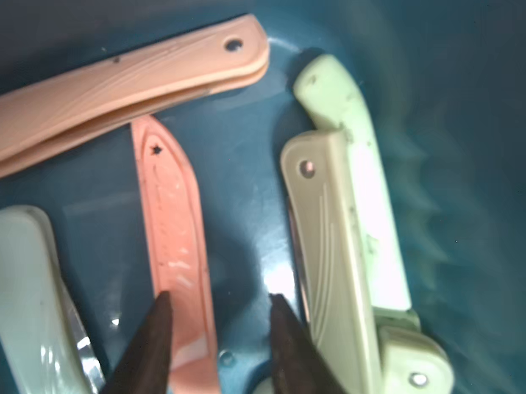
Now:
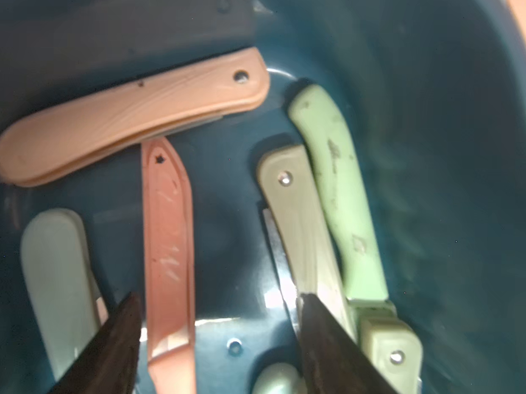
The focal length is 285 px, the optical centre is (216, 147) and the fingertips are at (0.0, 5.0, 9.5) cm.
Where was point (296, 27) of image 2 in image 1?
out of view
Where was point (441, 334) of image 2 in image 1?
[473, 355]
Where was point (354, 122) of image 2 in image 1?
[370, 101]
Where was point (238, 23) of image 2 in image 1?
out of view
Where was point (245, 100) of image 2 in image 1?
[239, 69]
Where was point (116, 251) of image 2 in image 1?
[91, 253]
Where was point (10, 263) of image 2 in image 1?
out of view
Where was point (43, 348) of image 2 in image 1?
[6, 366]
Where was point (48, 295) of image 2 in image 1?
[10, 307]
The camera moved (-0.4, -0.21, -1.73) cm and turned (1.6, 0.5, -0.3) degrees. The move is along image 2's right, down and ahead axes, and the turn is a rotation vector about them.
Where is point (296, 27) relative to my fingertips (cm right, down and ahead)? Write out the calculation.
In image 1: out of view, so can't triangulate
Depth ≈ 9.7 cm
Right of the camera ≈ 2.7 cm
Down from the camera ≈ -3.9 cm
Offset = (right, down, depth) - fingertips = (2.7, -3.9, 9.7) - (0.0, 5.0, 9.5) = (2.7, -8.9, 0.2) cm
Between the fingers? no
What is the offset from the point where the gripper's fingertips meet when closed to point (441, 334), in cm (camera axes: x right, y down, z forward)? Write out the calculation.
In image 1: (473, 355)
Lens distortion: small
Without the rotation = (473, 355) rotated by (-1.6, -0.5, 0.3) degrees = (473, 367)
Shift in y = 367 - 334 = 33 px
Pixels from centre = 367 - 147 = 220 px
Depth = (focal length · move down - pixels from centre · move ahead) / shift = (285 · (-0.21) - 220 · (-1.73)) / 33 = (-59.85 - (-380.6)) / 33 = 320.75 / 33 = 9.7 cm
Right of the camera ≈ 7.7 cm
Down from the camera ≈ 6.0 cm
Offset = (right, down, depth) - fingertips = (7.7, 6.0, 9.7) - (0.0, 5.0, 9.5) = (7.7, 1.0, 0.2) cm
Between the fingers? no
